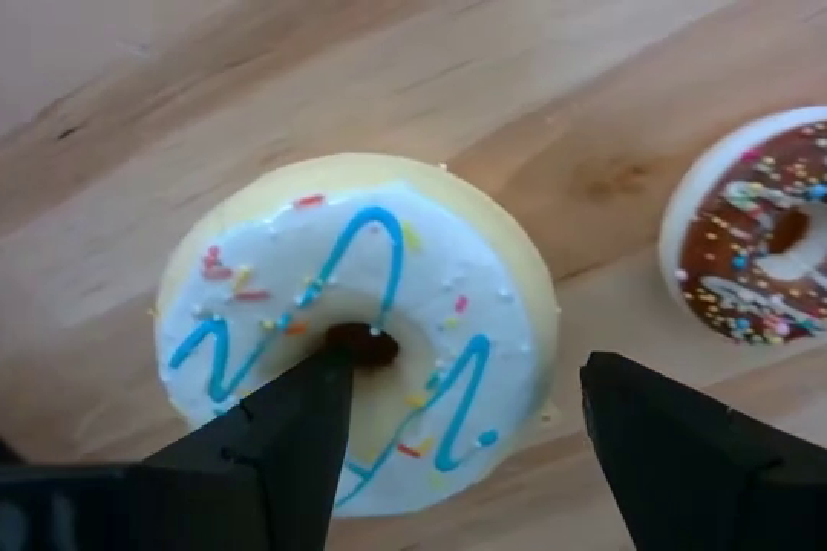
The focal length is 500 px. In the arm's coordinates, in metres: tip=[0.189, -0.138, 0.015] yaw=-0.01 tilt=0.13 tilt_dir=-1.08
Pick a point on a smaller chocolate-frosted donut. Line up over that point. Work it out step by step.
Smaller chocolate-frosted donut: at (791, 230)
Going straight down, the gripper lands at: (472, 366)
Offset right in the picture ~ 0.066 m
Offset up in the picture ~ 0.030 m
Picture right, in the arm's axes = (cos(yaw), sin(yaw)) = (cos(-0.01), sin(-0.01)) = (1.000, -0.010)
Picture up, in the arm's axes = (-sin(yaw), cos(yaw)) = (0.010, 1.000)
Move = offset right * picture right + offset up * picture up = 0.066 * (1.000, -0.010) + 0.030 * (0.010, 1.000) = (0.066, 0.029) m
New position = tip + move = (0.189, -0.138) + (0.066, 0.029) = (0.255, -0.109) m
Length of the move = sqrt(0.066**2 + 0.029**2) = 0.072 m
Lined up already (within 0.02 m)? 0.072 >= 0.02, so no
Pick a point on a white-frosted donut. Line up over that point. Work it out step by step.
White-frosted donut: at (354, 345)
Going straight down, the gripper lands at: (472, 366)
Offset right in the picture ~ -0.025 m
Offset up in the picture ~ 0.009 m
Picture right, in the arm's axes = (cos(yaw), sin(yaw)) = (cos(-0.01), sin(-0.01)) = (1.000, -0.010)
Picture up, in the arm's axes = (-sin(yaw), cos(yaw)) = (0.010, 1.000)
Move = offset right * picture right + offset up * picture up = -0.025 * (1.000, -0.010) + 0.009 * (0.010, 1.000) = (-0.025, 0.009) m
New position = tip + move = (0.189, -0.138) + (-0.025, 0.009) = (0.164, -0.129) m
Length of the move = sqrt((-0.025)**2 + 0.009**2) = 0.027 m
Lined up already (within 0.02 m)? 0.027 >= 0.02, so no
